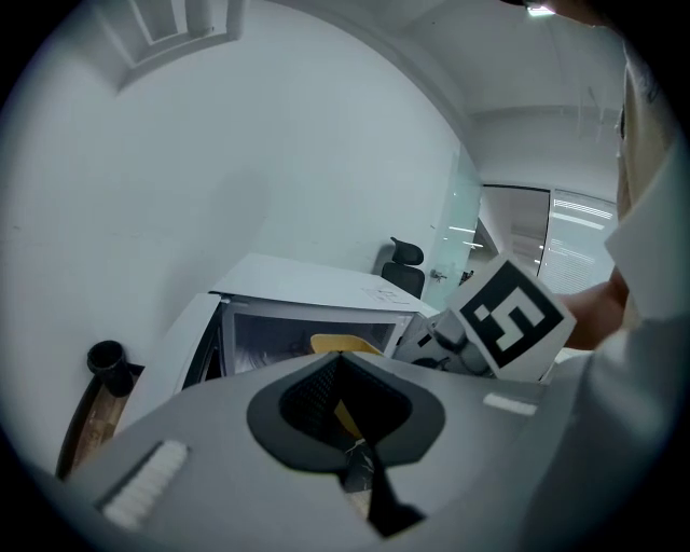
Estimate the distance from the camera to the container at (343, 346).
25.1 cm.

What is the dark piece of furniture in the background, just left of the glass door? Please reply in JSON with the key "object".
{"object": "office chair"}

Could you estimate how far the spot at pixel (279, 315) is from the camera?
21.1 cm.

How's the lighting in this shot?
It's rather dim and cool-toned, with a bright ceiling light near the top right.

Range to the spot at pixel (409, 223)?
115.7 cm.

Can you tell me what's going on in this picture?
A fisheye view from a gripper with dark jaws shows a white, microwave-like appliance with something yellow at its opening, in a white-walled room with an office chair, a glass door and part of a person at the right.

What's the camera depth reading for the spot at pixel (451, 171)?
127.2 cm.

